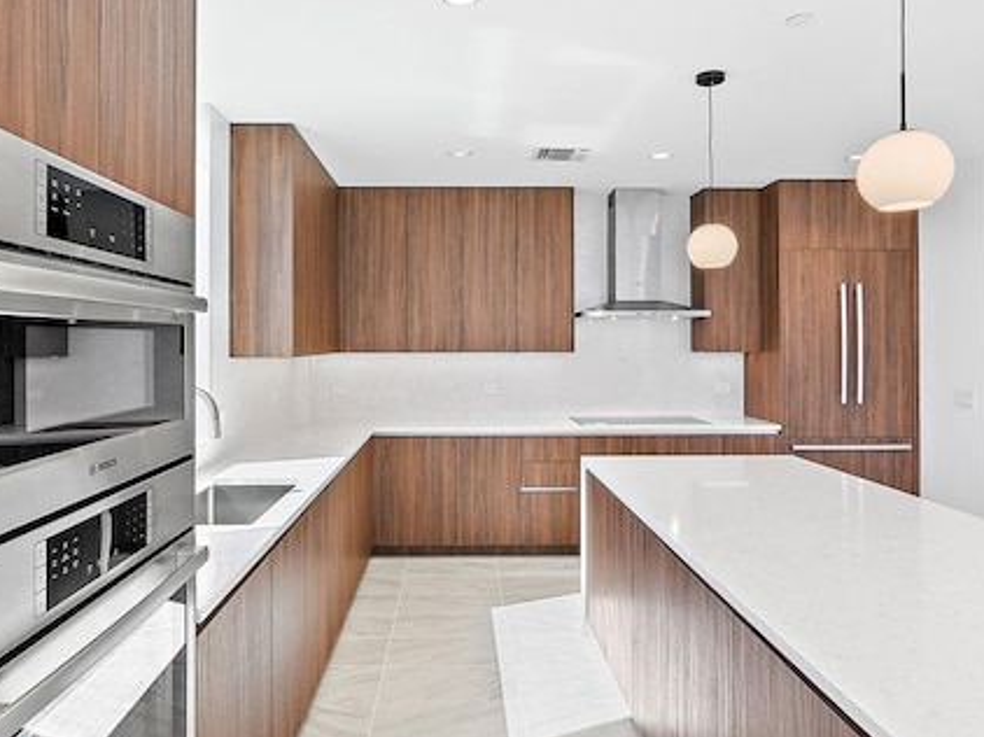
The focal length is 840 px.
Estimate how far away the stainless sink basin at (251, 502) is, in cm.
314.1
